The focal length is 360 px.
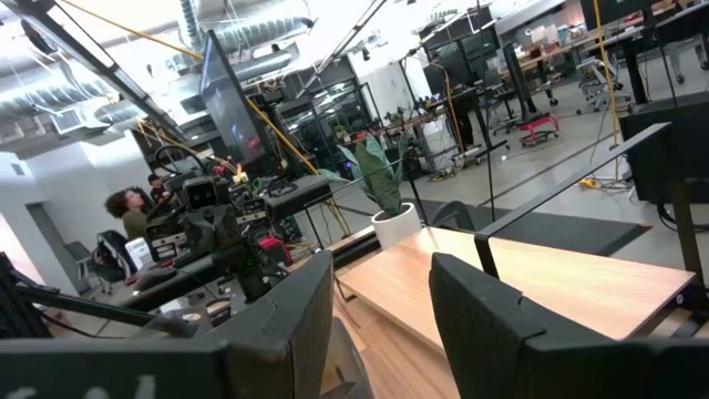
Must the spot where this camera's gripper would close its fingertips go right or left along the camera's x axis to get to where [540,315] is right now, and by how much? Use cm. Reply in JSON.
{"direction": "right", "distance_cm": 2.4}

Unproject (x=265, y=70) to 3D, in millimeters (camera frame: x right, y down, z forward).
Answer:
(-1104, -1638, 4473)

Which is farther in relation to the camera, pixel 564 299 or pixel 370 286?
pixel 370 286

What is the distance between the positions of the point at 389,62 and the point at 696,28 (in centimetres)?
282.3

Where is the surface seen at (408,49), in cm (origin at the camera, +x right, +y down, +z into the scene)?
(67.4, -186.6, 438.7)

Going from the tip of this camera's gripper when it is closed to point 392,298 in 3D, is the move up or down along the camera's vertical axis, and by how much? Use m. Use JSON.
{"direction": "down", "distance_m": 0.121}

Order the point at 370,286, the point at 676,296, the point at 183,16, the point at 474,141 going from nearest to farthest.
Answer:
1. the point at 676,296
2. the point at 370,286
3. the point at 183,16
4. the point at 474,141

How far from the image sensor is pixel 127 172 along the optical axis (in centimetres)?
438.5

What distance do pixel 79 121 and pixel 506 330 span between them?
5164 mm

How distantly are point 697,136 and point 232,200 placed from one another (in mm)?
1925

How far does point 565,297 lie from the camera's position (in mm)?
381

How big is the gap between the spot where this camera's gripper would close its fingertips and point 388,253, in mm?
581

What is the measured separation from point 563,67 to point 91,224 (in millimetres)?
5744

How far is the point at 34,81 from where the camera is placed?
11.542 feet

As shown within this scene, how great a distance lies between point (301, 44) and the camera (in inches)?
176.00

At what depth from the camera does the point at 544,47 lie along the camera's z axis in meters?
3.789

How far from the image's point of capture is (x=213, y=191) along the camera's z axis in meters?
0.580

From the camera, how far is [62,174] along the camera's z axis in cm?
411.2

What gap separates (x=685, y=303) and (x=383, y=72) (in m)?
4.475

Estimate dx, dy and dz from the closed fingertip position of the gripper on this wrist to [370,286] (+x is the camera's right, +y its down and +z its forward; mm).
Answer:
(17, 119, 469)

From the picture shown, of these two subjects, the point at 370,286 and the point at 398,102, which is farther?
the point at 398,102

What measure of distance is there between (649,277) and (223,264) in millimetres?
650

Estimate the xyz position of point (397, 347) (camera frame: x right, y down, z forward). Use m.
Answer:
(0.054, 0.180, 0.439)

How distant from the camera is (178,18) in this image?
3.465 meters

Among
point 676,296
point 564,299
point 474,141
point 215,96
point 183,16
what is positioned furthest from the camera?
point 474,141

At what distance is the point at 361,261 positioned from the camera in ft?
2.588

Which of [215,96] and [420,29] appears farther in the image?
[420,29]
